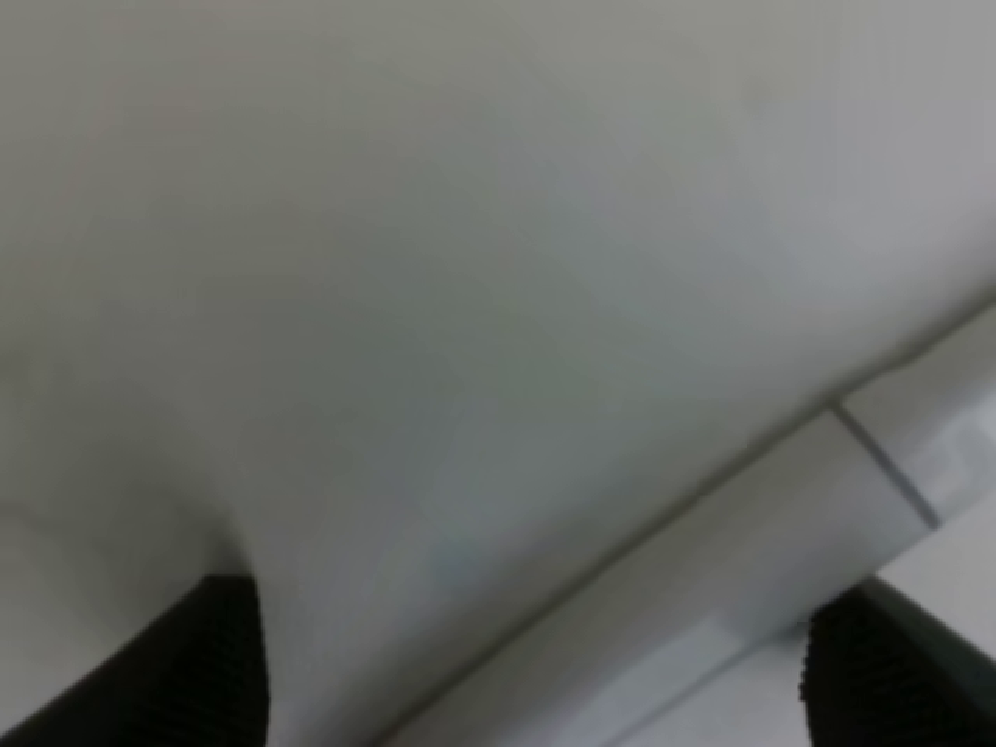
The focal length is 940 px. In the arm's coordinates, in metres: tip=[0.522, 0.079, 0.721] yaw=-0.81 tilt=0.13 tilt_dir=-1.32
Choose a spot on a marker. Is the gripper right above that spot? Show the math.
Marker: at (732, 584)
Going straight down, the gripper lands at: (529, 597)
Error right in the picture: about 0.027 m
Error up in the picture: about 0.001 m
Picture right, in the arm's axes = (cos(yaw), sin(yaw)) = (cos(-0.81), sin(-0.81)) = (0.689, -0.724)
Picture up, in the arm's axes = (-sin(yaw), cos(yaw)) = (0.724, 0.689)
Move = error right * picture right + error up * picture up = 0.027 * (0.689, -0.724) + 0.001 * (0.724, 0.689) = (0.019, -0.019) m
Target = tip + move = (0.522, 0.079) + (0.019, -0.019) = (0.541, 0.060) m
Distance to move = sqrt(0.019^2 + (-0.019)^2) = 0.027 m
Lined up (within 0.02 m)? 0.027 >= 0.02, so no
